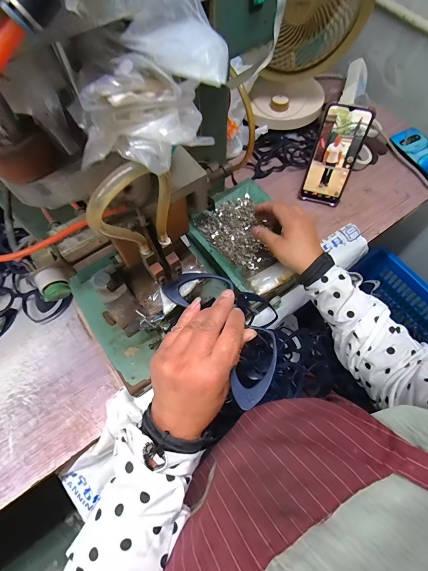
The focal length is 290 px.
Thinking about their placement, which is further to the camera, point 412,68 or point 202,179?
point 412,68

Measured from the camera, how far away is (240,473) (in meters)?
0.270

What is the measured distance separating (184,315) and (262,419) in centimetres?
16.7

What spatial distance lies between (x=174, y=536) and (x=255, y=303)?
0.277 m

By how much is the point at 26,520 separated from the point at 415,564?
1271mm

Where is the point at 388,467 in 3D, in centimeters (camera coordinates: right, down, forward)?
(13.1, 13.7, 22.1)

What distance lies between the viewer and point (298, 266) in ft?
1.329

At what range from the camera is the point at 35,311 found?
0.494m

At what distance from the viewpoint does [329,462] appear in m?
0.240

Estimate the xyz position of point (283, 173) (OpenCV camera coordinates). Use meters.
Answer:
(0.151, -0.242, 0.636)

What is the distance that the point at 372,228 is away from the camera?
56.8 centimetres

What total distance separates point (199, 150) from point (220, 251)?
149mm

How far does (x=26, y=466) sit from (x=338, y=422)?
0.418 m

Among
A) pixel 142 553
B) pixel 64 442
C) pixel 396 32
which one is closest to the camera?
pixel 142 553

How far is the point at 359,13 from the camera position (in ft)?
1.539

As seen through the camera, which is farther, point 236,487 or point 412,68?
point 412,68

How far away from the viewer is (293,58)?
55.7 centimetres

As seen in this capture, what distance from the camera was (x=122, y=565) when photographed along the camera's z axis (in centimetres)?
24.0

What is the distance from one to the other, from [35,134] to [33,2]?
0.072 metres

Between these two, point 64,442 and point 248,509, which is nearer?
point 248,509

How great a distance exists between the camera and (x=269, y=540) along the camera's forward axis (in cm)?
20.6

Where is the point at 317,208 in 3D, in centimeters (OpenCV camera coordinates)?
(20.2, -15.0, 57.4)

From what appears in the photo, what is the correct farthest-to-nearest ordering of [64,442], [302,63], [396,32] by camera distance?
[396,32], [302,63], [64,442]
